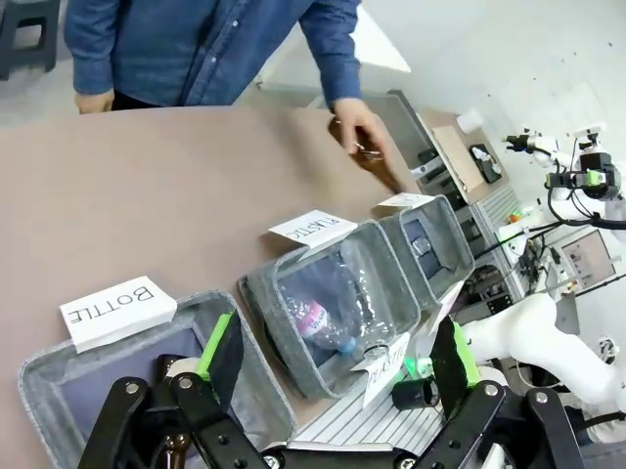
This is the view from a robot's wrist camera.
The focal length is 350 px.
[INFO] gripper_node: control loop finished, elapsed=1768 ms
Operator: Which one's nearer, the surface at (496, 64) or the surface at (74, 375)?
Robot: surface at (74, 375)
Operator: Tell me the distance between the BOTTLE basket @ (45, 375) and the surface at (199, 418). I need it in mm. A rough figure will do.
Robot: 378
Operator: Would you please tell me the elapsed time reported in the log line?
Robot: The log line reports an elapsed time of 1768 ms.
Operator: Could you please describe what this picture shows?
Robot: A person in a blue denim shirt holds a brown bottle over a brown table with grey sorting baskets, seen from above a black robotic gripper with green-tipped fingers.
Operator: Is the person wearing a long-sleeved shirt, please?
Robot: Yes, the person is wearing a long-sleeved shirt.
Operator: So which is further, the surface at (511, 159) or the BOTTLE basket @ (45, 375)?
Robot: surface at (511, 159)
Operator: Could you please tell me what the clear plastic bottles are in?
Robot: The middle grey basket
